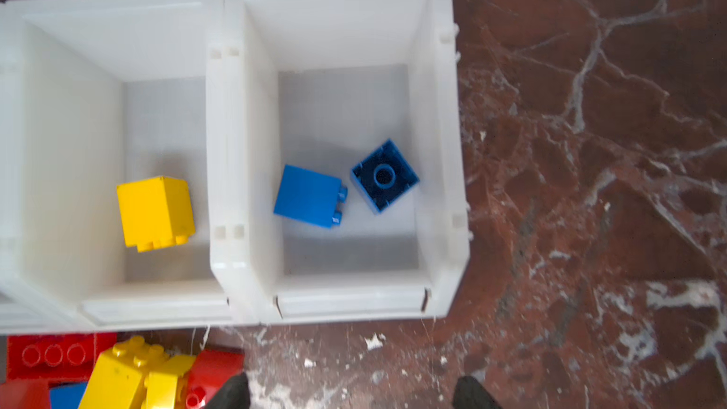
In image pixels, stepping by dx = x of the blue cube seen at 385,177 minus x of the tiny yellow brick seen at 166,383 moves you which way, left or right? right
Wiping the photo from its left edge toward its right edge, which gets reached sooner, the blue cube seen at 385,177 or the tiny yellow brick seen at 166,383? the tiny yellow brick
